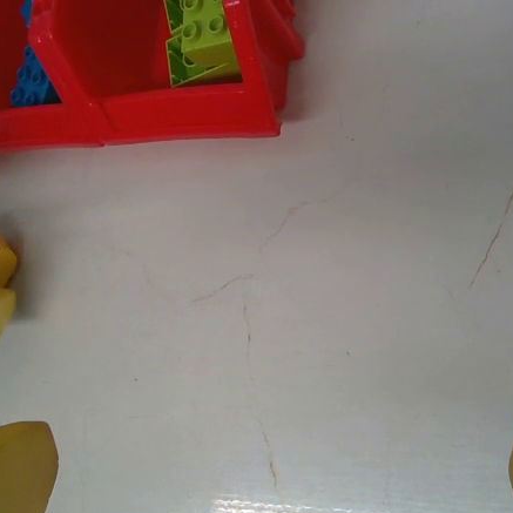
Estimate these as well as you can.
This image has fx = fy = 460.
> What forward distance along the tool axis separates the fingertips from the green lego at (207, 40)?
Roughly 20.2 centimeters ahead of the tips.
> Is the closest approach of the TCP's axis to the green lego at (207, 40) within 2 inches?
no
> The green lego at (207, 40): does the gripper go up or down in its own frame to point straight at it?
Shift up.
